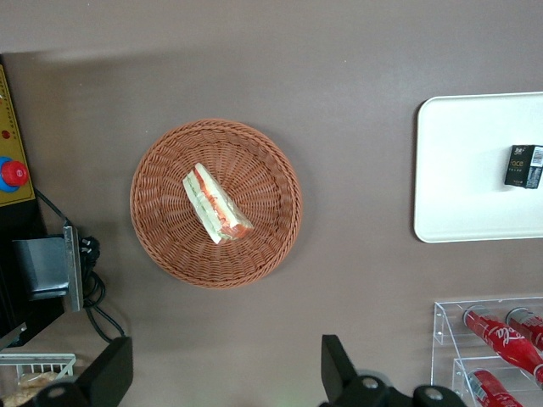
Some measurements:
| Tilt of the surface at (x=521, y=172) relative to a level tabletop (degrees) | 87 deg |
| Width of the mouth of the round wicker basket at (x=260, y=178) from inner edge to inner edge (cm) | 27.3 cm |
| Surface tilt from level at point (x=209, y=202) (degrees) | 37 deg |
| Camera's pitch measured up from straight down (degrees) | 10 deg |
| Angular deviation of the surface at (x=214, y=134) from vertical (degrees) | 31 deg |
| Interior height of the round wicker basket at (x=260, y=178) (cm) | 4.7 cm |
